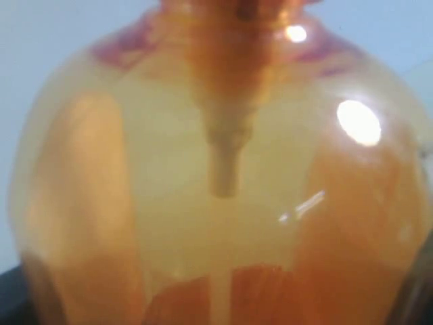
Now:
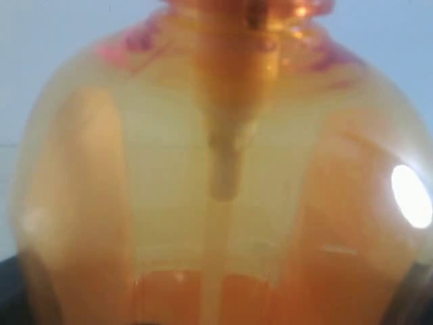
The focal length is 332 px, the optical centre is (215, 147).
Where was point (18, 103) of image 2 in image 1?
out of view
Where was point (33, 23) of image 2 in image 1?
out of view
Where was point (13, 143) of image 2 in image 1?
out of view
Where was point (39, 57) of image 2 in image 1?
out of view
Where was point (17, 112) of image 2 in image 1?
out of view
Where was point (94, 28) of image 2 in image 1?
out of view
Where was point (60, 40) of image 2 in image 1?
out of view
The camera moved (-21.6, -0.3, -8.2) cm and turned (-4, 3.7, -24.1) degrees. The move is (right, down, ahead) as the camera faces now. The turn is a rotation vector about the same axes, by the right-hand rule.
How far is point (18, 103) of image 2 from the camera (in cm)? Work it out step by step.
In image 1: out of view, so can't triangulate
Estimated depth ≈ 38.6 cm
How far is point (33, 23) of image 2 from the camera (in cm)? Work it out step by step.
In image 1: out of view, so can't triangulate
Estimated depth ≈ 34.9 cm
